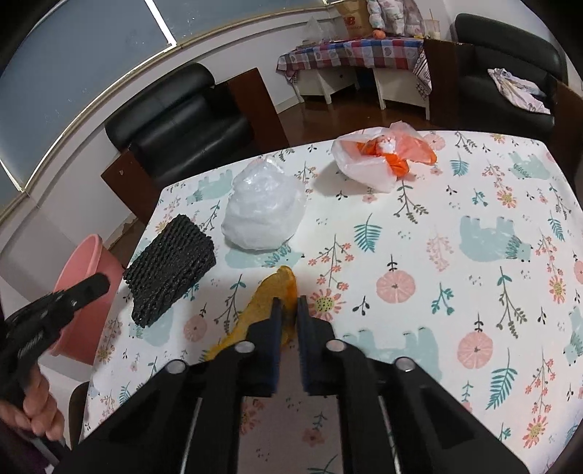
Prompt: Give me the depth of the crumpled white plastic bag @ (263, 208). In cm, please.
Response: 13.0 cm

Prompt: What's the depth of the table @ (456, 233) in this frame in cm?
Response: 11.9 cm

Prompt: What distance is the orange peel @ (268, 295) from the camera at in cm?
Response: 12.0 cm

Prompt: Checking: how far is the point at (294, 144) from my camera right now in cm?
Response: 126.4 cm

Prompt: distance camera the point at (396, 354)
In cm, please.
Response: 9.7 cm

